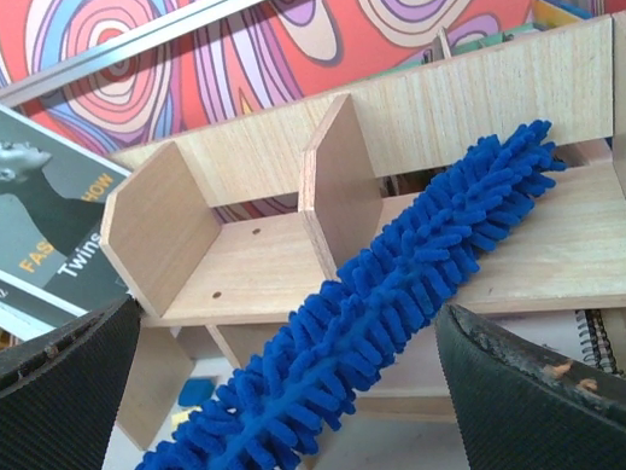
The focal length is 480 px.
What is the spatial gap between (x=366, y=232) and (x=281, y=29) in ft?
1.437

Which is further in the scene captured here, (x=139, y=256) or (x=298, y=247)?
(x=298, y=247)

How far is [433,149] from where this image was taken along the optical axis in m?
0.400

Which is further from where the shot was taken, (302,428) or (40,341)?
(302,428)

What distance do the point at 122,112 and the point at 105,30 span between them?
125 mm

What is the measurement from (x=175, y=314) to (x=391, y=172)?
0.752ft

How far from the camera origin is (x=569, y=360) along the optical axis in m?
0.099

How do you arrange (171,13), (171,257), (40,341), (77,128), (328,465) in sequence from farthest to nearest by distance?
(77,128)
(171,13)
(328,465)
(171,257)
(40,341)

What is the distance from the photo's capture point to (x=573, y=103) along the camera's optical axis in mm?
351

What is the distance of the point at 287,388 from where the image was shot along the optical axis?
0.820 ft

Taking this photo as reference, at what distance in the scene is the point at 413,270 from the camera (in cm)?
28.3

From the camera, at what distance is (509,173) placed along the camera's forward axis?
315 mm

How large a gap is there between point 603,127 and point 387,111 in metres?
0.156

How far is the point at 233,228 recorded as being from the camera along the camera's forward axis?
0.516 m

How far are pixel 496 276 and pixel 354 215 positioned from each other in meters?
0.110

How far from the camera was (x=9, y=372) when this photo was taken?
0.082 m

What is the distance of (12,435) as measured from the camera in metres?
0.079

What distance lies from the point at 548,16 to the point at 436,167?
1.116ft

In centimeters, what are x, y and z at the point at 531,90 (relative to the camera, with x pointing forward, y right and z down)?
(35.2, 15.6, -10.3)

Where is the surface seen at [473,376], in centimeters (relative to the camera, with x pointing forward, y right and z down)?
(12.2, 4.1, 3.6)

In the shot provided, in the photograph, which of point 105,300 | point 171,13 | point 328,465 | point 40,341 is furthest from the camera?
point 171,13

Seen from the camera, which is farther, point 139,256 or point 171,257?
point 171,257

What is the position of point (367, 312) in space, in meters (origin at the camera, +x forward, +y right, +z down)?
(0.269, 0.030, 0.044)
